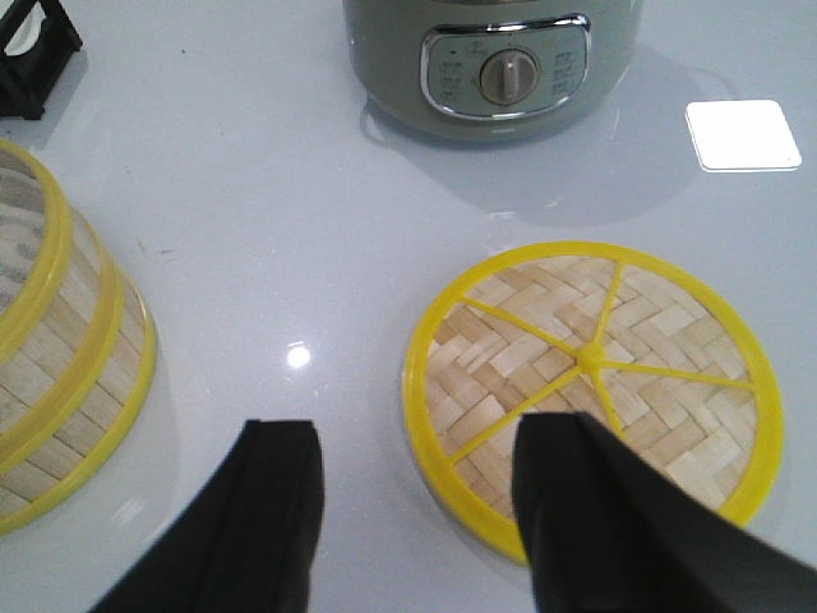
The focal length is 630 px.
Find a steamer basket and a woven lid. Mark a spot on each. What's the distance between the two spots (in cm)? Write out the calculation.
Steamer basket: at (78, 335), depth ≈ 35.0 cm
Woven lid: at (603, 331), depth ≈ 38.0 cm
Offset in the image plane ≈ 30.0 cm
Depth offset = 38.0 - 35.0 = 3.0 cm
Distance = √(offset in the image plane² + depth offset²) = √(30.0² + 3.0²) = 30.1 cm
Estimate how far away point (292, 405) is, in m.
0.407
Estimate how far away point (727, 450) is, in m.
0.347
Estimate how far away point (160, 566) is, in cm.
7.2
